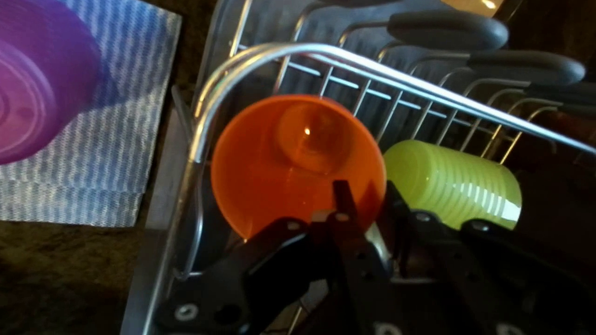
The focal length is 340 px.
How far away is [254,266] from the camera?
9.8cm

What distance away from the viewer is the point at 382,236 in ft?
0.524

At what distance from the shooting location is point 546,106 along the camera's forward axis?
28.3 cm

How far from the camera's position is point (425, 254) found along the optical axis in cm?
10.7

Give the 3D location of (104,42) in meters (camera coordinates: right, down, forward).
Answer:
(-0.116, -0.075, 0.203)

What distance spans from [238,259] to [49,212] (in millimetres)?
203

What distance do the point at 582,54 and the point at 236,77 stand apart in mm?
429

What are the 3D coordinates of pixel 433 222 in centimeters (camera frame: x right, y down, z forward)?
(4.9, 2.0, 12.6)

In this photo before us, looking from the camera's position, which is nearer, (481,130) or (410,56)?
(410,56)

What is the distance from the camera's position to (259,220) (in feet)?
0.576

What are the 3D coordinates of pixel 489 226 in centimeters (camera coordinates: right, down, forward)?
(6.6, 2.0, 11.9)

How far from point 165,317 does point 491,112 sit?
0.190 m

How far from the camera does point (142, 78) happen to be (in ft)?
0.714

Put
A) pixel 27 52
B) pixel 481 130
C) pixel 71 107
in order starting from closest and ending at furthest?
pixel 27 52 < pixel 71 107 < pixel 481 130

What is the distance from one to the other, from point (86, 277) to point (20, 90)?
0.646 feet

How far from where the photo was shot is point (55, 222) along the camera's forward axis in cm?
23.9

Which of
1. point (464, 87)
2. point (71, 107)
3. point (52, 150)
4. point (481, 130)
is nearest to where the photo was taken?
point (71, 107)

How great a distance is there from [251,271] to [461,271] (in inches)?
2.23

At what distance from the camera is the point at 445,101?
0.180m

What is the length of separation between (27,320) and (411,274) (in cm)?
30.8

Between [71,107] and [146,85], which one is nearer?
[71,107]

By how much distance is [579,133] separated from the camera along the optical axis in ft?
1.102

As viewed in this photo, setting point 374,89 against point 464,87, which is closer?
point 374,89
